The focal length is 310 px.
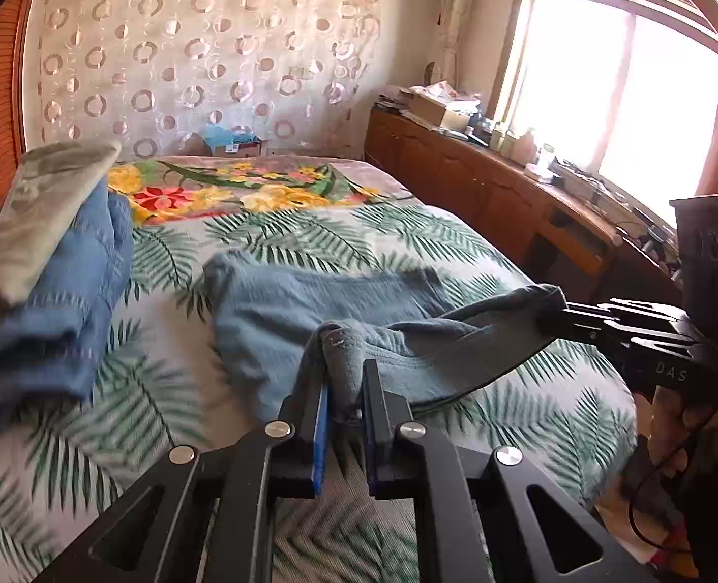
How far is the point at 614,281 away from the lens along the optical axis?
2.123ft

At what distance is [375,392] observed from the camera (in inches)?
3.77

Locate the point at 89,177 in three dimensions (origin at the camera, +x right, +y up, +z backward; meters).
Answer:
(-0.231, 0.100, -0.183)

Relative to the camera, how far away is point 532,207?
1.23m

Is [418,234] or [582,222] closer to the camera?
[418,234]

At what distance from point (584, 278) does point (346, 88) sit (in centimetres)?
185.2

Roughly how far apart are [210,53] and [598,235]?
2173mm

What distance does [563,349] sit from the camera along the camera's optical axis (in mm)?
314

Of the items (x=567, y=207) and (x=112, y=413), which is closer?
(x=112, y=413)

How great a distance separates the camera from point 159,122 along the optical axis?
139.7 cm

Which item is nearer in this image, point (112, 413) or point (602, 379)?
point (112, 413)

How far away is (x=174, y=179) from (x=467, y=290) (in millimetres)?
1126

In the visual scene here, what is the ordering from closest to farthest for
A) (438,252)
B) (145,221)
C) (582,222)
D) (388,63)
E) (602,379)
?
(602,379) → (438,252) → (145,221) → (582,222) → (388,63)

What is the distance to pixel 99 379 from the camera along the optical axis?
0.556ft

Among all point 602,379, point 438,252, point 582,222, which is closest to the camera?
point 602,379

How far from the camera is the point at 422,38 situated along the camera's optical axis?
176.1cm

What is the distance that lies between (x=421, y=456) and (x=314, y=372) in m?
0.05

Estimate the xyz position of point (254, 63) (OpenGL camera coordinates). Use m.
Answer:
(-0.617, 1.390, -1.467)

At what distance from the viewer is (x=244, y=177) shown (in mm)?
1123

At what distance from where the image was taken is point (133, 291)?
0.802ft

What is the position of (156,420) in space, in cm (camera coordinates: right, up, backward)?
(-13.4, -8.6, -16.5)

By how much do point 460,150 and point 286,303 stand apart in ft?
5.18

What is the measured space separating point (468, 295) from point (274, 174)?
1.08 m
